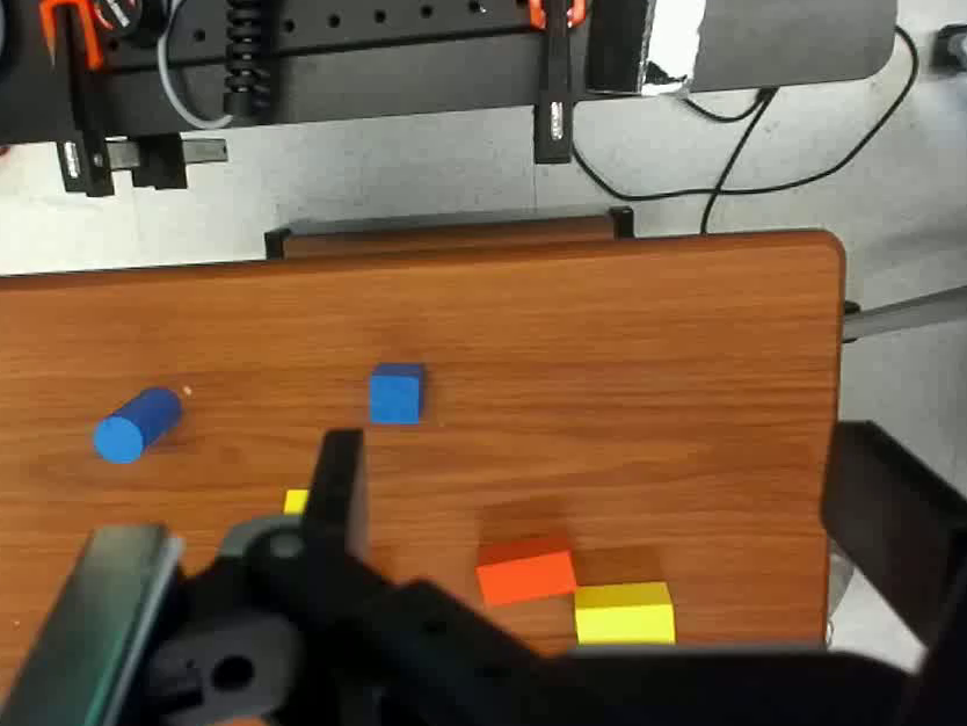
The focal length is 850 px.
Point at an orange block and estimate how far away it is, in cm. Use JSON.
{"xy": [525, 568], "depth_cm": 54.2}
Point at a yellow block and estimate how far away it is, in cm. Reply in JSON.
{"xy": [623, 612], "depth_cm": 53.9}
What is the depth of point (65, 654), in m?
0.09
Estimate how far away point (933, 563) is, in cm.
13.0
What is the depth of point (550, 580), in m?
0.54
